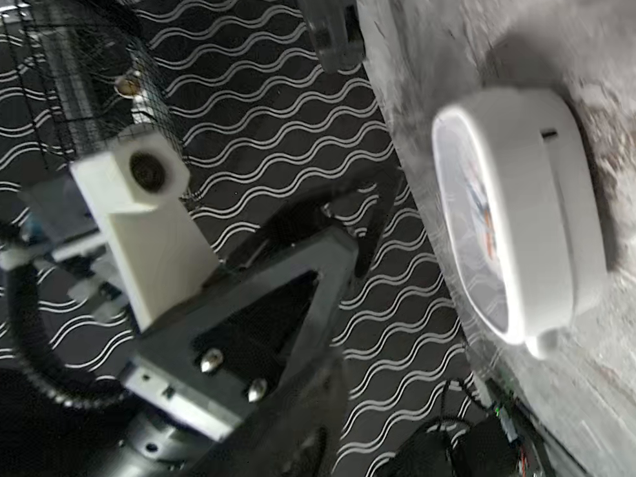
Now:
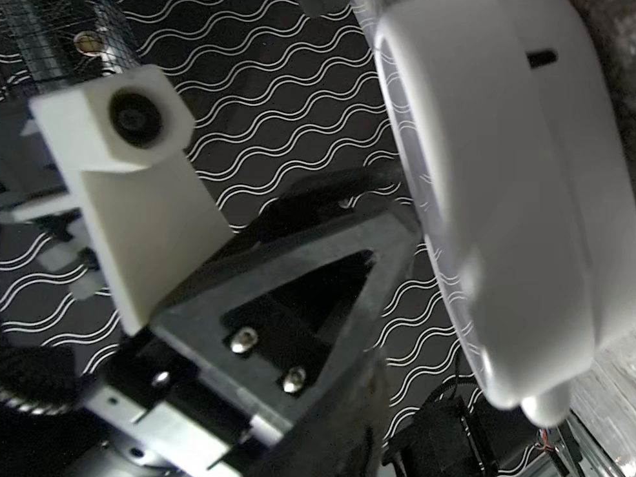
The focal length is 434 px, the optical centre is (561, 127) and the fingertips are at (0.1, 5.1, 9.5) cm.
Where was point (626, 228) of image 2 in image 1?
[594, 240]
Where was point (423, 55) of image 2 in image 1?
[491, 134]
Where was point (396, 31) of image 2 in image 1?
[469, 117]
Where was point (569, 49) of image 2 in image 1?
[564, 129]
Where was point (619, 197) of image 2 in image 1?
[591, 219]
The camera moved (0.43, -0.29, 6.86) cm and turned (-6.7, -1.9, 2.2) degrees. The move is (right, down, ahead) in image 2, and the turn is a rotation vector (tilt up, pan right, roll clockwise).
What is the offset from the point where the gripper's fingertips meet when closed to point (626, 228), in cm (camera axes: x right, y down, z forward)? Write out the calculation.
Match in image 1: (594, 240)
Lens distortion: small, but non-square pixels can throw off triangulation
Depth ≈ 9.3 cm
Right of the camera ≈ 1.4 cm
Down from the camera ≈ 2.0 cm
From the fingertips = (right, down, depth) - fingertips = (1.4, 2.0, 9.3) - (0.1, 5.1, 9.5) = (1.3, -3.1, -0.2) cm
Between the fingers? no
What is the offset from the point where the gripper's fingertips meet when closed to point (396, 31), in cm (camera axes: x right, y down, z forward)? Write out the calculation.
Match in image 1: (469, 117)
Lens distortion: small
Without the rotation = (469, 117) rotated by (6.7, 1.9, -2.2) degrees = (482, 69)
Disparity in x = 482 - 396 = 86 px
Pixels from centre = 482 - 561 = -79 px
Depth = (focal length · move right - pixels from centre · move ahead) / disparity = (434 · 0.43 - (-79) · 6.86) / 86 = (186.62 - (-541.94)) / 86 = 728.56 / 86 = 8.5 cm
Right of the camera ≈ -3.2 cm
Down from the camera ≈ -1.7 cm
From the fingertips = (right, down, depth) - fingertips = (-3.2, -1.7, 8.5) - (0.1, 5.1, 9.5) = (-3.3, -6.8, -1.0) cm
Between the fingers? no
